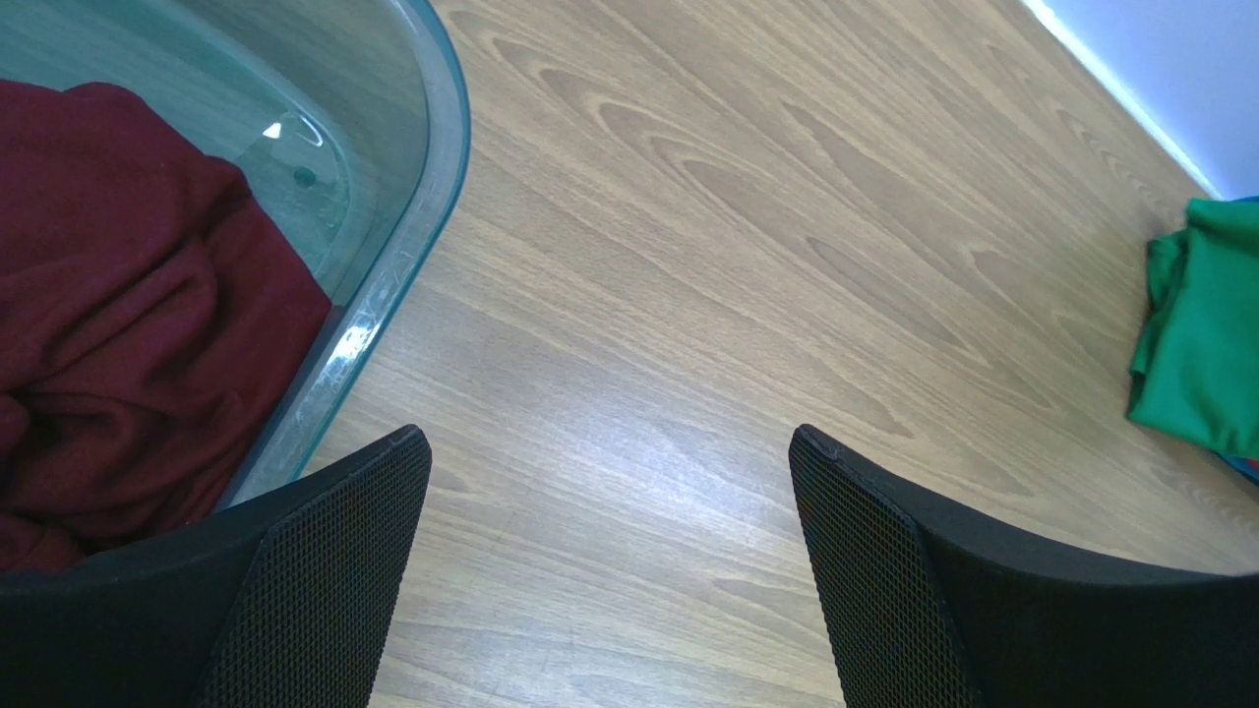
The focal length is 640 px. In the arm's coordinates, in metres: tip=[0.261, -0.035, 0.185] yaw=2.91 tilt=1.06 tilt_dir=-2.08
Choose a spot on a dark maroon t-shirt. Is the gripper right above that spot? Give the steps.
Dark maroon t-shirt: pixel (119, 325)
Where the gripper would land: (460, 444)
Offset right in the image ≈ -0.120 m
Offset up in the image ≈ 0.038 m
Image right, in the arm's axes = (cos(yaw), sin(yaw)) = (cos(2.91), sin(2.91)) = (-0.973, 0.230)
Image up, in the arm's axes = (-sin(yaw), cos(yaw)) = (-0.230, -0.973)
Move = offset right × image right + offset up × image up = -0.120 × (-0.973, 0.230) + 0.038 × (-0.230, -0.973) = (0.108, -0.065) m
Goal = tip + move = (0.261, -0.035) + (0.108, -0.065) = (0.369, -0.100) m
Length of the move = √(0.108² + (-0.065)²) = 0.126 m
Lined up (within 0.02 m)? 0.126 ≥ 0.02, so no
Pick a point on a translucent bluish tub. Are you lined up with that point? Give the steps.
Translucent bluish tub: pixel (429, 177)
Where the gripper would land: (460, 444)
Offset right in the image ≈ -0.031 m
Offset up in the image ≈ 0.095 m
Image right, in the arm's axes = (cos(yaw), sin(yaw)) = (cos(2.91), sin(2.91)) = (-0.973, 0.230)
Image up, in the arm's axes = (-sin(yaw), cos(yaw)) = (-0.230, -0.973)
Move = offset right × image right + offset up × image up = -0.031 × (-0.973, 0.230) + 0.095 × (-0.230, -0.973) = (0.008, -0.100) m
Goal = tip + move = (0.261, -0.035) + (0.008, -0.100) = (0.269, -0.135) m
Length of the move = √(0.008² + (-0.100)²) = 0.100 m
Lined up (within 0.02 m)? 0.100 ≥ 0.02, so no
